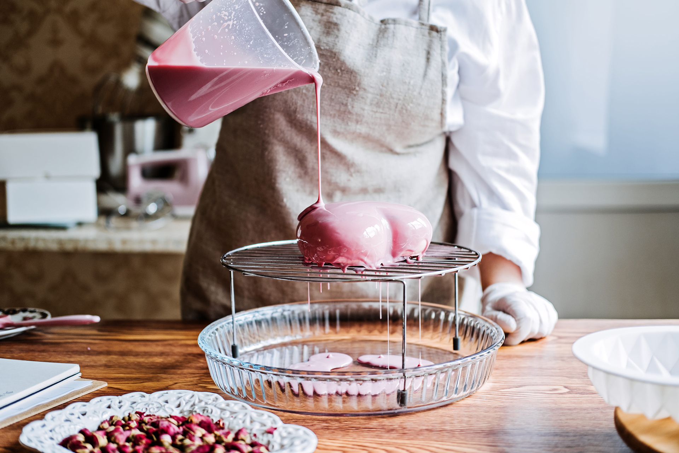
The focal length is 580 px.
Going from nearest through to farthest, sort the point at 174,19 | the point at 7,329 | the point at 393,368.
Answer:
the point at 393,368
the point at 7,329
the point at 174,19

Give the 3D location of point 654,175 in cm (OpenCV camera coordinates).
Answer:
(114, -19, 211)

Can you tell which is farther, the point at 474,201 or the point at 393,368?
the point at 474,201

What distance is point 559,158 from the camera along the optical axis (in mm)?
2186

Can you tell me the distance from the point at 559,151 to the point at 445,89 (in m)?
1.30

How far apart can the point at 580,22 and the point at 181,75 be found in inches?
74.0

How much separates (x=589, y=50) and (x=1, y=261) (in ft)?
8.32

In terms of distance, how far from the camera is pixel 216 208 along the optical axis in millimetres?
1131

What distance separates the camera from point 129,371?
786 mm

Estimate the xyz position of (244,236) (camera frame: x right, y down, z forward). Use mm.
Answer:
(-178, 20, 1091)

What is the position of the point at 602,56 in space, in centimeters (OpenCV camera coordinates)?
(94, -61, 209)

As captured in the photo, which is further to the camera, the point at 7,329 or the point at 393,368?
the point at 7,329

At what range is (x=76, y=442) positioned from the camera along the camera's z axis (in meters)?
0.53

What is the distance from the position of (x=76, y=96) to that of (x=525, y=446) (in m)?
2.38

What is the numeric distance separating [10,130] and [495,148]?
86.8 inches

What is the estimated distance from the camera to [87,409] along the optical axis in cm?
61

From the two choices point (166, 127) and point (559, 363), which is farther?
point (166, 127)

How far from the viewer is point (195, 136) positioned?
7.25ft

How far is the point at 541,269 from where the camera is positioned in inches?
86.8

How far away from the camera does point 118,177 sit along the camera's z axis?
7.02ft

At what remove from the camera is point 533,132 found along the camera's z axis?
3.56 ft

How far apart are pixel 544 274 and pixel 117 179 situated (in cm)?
163

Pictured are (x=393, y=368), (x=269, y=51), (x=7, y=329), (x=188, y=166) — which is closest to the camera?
(x=269, y=51)
